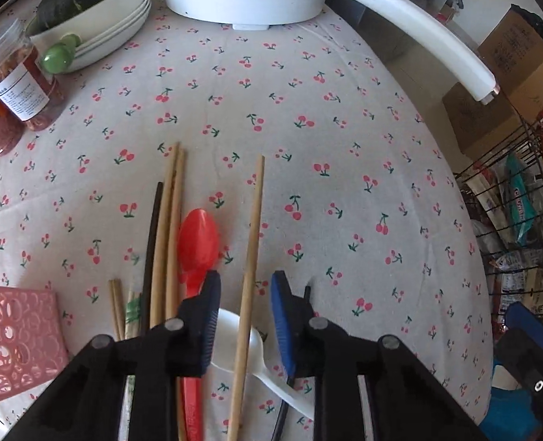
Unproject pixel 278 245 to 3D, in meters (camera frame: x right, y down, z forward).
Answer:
(0.005, 0.017, 0.165)

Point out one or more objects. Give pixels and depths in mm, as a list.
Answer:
- white spoon (255, 356): 138 mm
- red spoon (198, 242): 149 mm

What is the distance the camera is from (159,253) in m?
0.14

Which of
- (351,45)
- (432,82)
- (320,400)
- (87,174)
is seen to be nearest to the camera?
(320,400)

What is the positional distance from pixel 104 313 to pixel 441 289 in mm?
277

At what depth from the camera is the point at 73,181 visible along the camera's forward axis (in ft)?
0.48

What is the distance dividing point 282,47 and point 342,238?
0.21 metres

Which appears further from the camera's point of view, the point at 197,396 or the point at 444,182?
the point at 444,182

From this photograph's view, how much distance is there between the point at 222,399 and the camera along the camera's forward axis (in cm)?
13.1

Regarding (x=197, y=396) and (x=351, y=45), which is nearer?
(x=197, y=396)

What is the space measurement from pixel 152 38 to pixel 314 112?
0.21 meters

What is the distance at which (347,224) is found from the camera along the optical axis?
0.18 m

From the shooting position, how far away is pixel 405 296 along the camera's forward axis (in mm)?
170

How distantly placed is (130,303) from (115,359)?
84mm

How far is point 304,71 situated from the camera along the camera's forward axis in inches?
8.28

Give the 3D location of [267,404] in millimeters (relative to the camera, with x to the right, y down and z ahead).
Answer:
(1, 129, 135)

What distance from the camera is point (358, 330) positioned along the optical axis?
0.16m

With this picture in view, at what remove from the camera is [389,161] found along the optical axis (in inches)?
7.86
